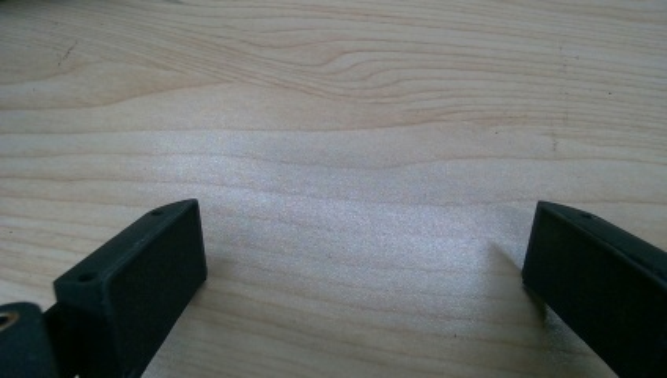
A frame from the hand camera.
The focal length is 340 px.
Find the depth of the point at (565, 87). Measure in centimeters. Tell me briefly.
Maybe 9.3 centimetres.

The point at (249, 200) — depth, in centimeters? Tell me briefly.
7.8 centimetres, roughly.

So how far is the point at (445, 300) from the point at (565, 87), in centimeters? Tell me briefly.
About 6.9 centimetres, straight-line.

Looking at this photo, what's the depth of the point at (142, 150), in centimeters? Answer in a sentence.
The depth is 8.4 centimetres.

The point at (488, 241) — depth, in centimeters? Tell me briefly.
Maybe 7.4 centimetres.

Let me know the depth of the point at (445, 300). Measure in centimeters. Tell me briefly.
Maybe 6.9 centimetres.

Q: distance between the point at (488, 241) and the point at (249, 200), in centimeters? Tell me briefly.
approx 5.4 centimetres

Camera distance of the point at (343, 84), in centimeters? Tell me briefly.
Maybe 9.4 centimetres.

